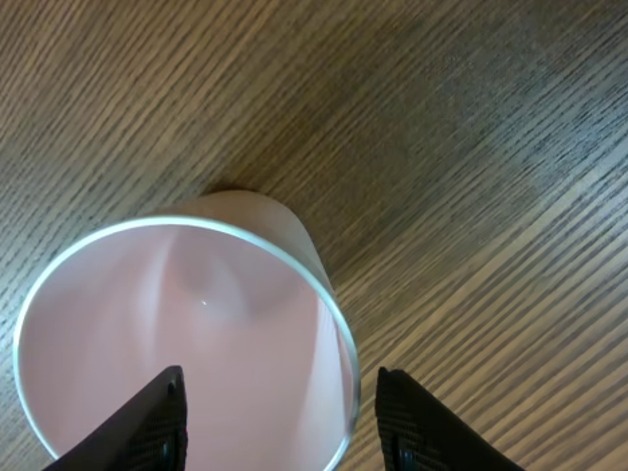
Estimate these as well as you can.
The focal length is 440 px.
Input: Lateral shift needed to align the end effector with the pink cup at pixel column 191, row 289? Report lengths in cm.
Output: 4 left
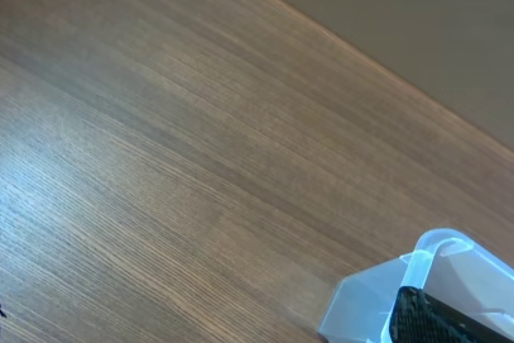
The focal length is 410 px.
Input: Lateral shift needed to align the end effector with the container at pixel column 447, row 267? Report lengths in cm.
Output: 19 right
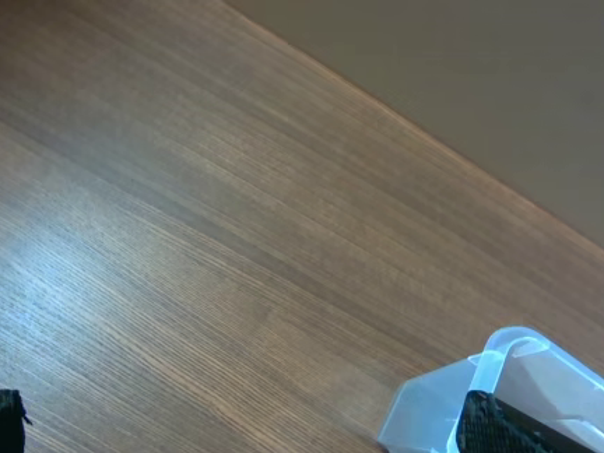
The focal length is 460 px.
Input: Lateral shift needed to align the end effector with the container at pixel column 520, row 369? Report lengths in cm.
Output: 19 right
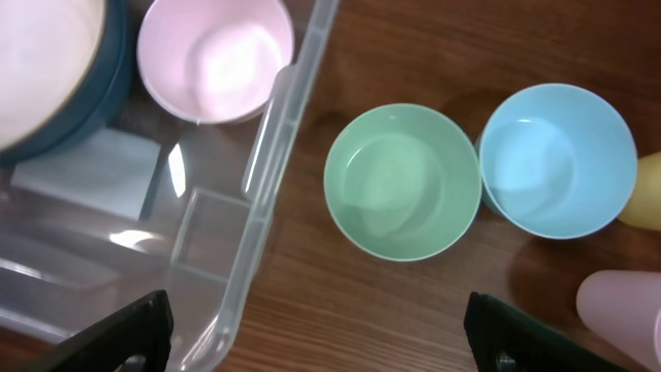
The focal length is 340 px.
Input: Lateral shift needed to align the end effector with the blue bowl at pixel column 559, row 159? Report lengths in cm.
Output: 21 right
